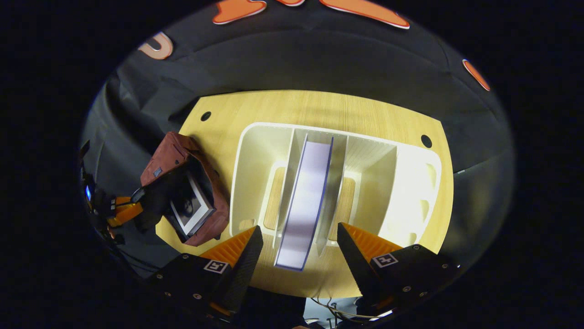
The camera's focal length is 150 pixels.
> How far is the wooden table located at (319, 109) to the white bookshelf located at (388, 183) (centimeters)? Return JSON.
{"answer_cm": 33.6}
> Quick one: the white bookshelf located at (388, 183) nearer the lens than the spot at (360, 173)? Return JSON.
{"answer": true}
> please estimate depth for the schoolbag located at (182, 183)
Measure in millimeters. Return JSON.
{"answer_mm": 374}
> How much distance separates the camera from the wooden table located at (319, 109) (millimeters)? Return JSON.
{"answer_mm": 427}
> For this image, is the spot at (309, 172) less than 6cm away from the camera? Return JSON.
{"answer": false}
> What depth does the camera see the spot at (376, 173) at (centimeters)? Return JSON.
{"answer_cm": 25.1}
